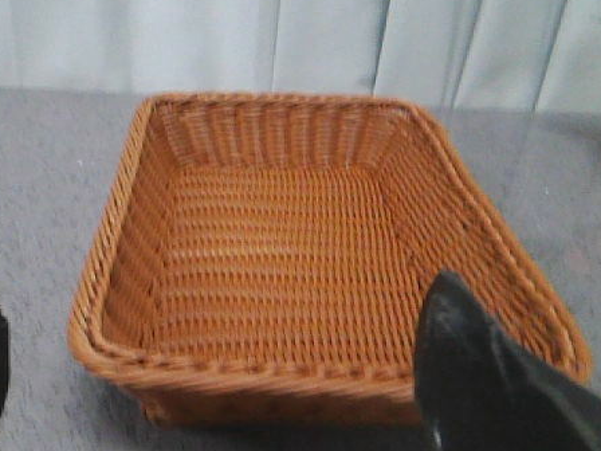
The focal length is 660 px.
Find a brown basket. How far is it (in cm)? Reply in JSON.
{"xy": [313, 261], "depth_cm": 45.3}
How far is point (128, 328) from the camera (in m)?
0.352
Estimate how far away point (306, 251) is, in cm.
46.3
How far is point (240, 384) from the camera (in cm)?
27.8
